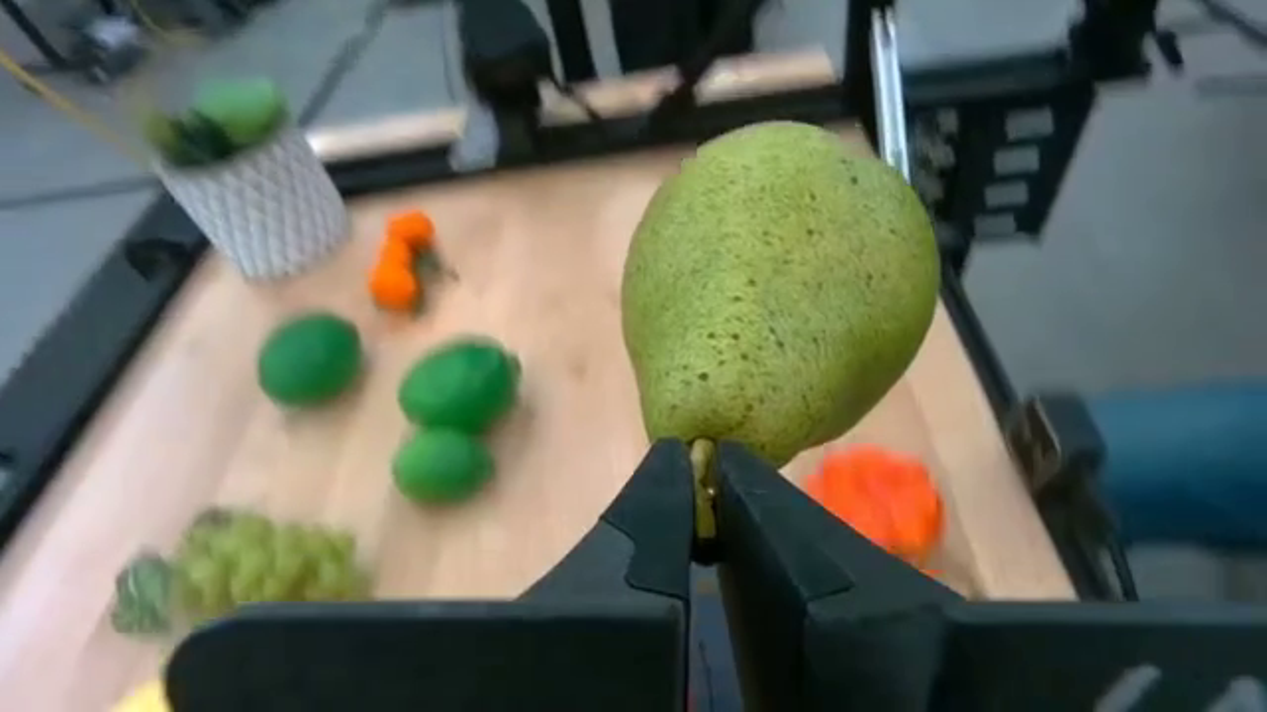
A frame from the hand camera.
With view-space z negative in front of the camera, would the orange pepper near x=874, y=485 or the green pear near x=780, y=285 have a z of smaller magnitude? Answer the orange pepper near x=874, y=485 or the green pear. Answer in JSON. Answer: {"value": "the green pear"}
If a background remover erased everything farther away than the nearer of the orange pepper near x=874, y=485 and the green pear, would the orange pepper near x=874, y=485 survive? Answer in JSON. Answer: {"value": "no"}
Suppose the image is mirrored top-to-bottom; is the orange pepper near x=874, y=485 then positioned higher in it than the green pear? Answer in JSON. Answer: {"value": "yes"}
